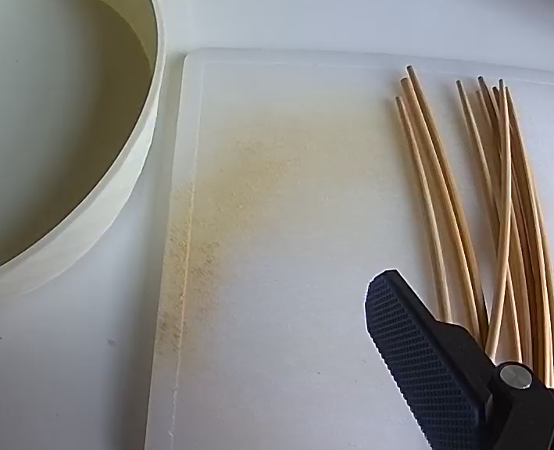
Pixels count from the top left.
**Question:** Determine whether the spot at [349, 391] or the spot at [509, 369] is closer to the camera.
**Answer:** spot at [509, 369]

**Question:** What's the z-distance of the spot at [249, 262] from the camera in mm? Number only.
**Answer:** 266

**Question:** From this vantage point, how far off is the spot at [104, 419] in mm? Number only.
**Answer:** 235

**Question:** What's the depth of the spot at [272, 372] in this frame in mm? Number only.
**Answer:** 248

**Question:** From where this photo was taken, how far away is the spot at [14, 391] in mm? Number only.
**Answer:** 233

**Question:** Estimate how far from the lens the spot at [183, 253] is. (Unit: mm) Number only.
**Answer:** 264

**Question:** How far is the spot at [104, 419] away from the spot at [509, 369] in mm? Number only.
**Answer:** 219

